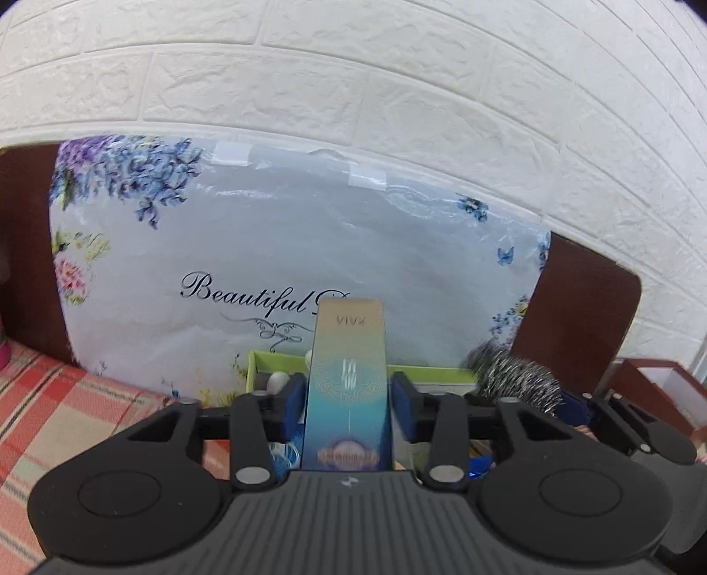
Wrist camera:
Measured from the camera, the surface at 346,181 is 0.236 m away.
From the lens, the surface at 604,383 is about 0.394 m away.
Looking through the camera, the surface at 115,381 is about 0.289 m away.
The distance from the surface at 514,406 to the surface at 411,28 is 0.285 m.
